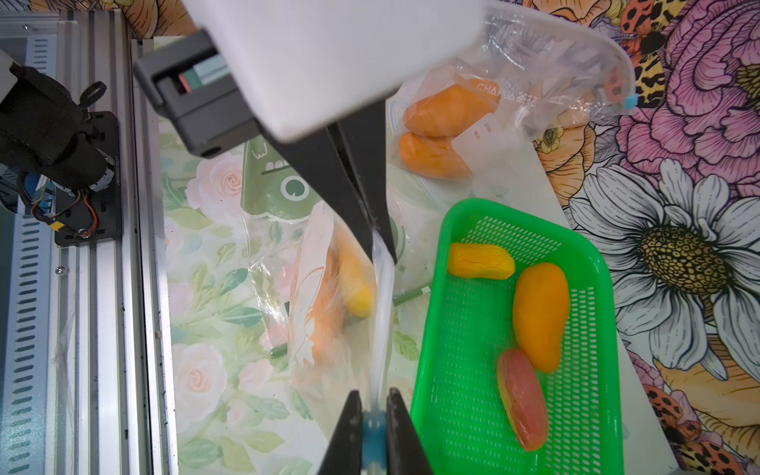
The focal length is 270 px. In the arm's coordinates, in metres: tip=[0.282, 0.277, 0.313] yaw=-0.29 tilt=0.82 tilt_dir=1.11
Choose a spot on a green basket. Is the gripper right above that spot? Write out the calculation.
Green basket: pixel (468, 439)
Going straight down, the gripper lands at: (374, 400)
Offset right in the image ~ 0.193 m
Offset up in the image ~ -0.094 m
Image right, in the arm's axes = (cos(yaw), sin(yaw)) = (cos(-0.29), sin(-0.29)) = (0.958, -0.286)
Image up, in the arm's axes = (-sin(yaw), cos(yaw)) = (0.286, 0.958)
Move = offset right * image right + offset up * image up = 0.193 * (0.958, -0.286) + (-0.094) * (0.286, 0.958) = (0.158, -0.145) m
Target = tip + move = (0.282, 0.277) + (0.158, -0.145) = (0.440, 0.132) m
Distance to move = sqrt(0.158**2 + (-0.145)**2) = 0.214 m
Lined up (within 0.02 m)? 0.214 >= 0.02, so no
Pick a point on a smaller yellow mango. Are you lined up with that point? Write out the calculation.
Smaller yellow mango: pixel (476, 261)
Going straight down, the gripper lands at: (374, 400)
Offset right in the image ~ 0.205 m
Offset up in the image ~ 0.135 m
Image right, in the arm's axes = (cos(yaw), sin(yaw)) = (cos(-0.29), sin(-0.29)) = (0.958, -0.286)
Image up, in the arm's axes = (-sin(yaw), cos(yaw)) = (0.286, 0.958)
Move = offset right * image right + offset up * image up = 0.205 * (0.958, -0.286) + 0.135 * (0.286, 0.958) = (0.235, 0.071) m
Target = tip + move = (0.282, 0.277) + (0.235, 0.071) = (0.517, 0.348) m
Distance to move = sqrt(0.235**2 + 0.071**2) = 0.245 m
Lined up (within 0.02 m)? 0.245 >= 0.02, so no
